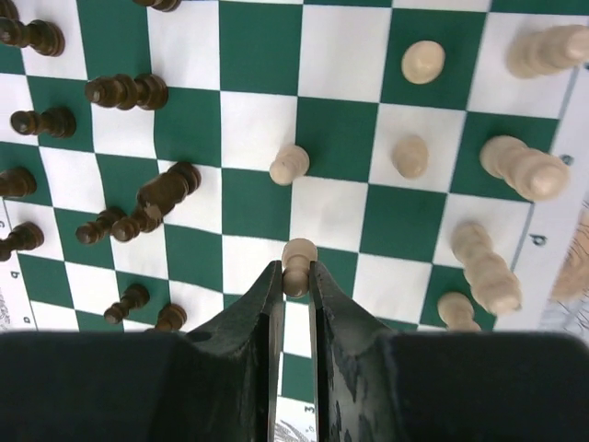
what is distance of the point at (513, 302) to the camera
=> The depth is 12.4 cm.
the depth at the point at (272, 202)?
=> Its depth is about 18.7 cm.
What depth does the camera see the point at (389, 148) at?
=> About 16.6 cm from the camera.
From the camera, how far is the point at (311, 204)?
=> It's 18.3 cm away.
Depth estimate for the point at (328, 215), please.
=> Somewhere near 18.4 cm.
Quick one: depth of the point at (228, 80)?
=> Roughly 16.9 cm.
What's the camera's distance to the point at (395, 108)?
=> 15.9 cm, roughly.
